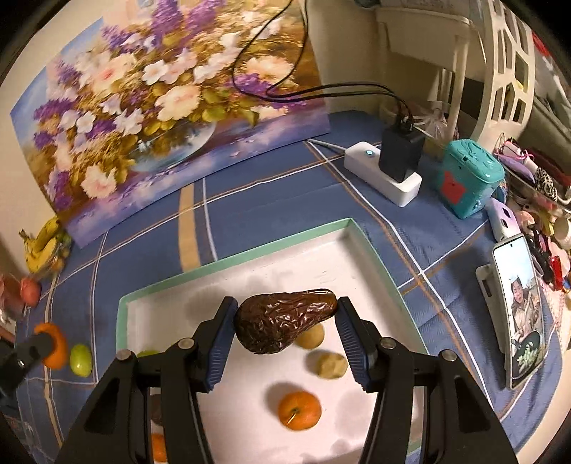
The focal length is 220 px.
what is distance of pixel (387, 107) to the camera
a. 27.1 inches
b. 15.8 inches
b.
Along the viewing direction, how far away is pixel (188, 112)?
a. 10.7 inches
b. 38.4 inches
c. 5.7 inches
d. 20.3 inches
a.
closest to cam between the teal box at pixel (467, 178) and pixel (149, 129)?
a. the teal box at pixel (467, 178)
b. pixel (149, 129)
a.
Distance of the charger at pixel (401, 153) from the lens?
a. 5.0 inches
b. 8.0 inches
b.
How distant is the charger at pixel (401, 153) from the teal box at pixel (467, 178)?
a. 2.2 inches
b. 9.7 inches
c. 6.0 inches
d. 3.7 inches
d.
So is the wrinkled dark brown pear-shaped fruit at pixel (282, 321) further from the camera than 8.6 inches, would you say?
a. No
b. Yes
a.
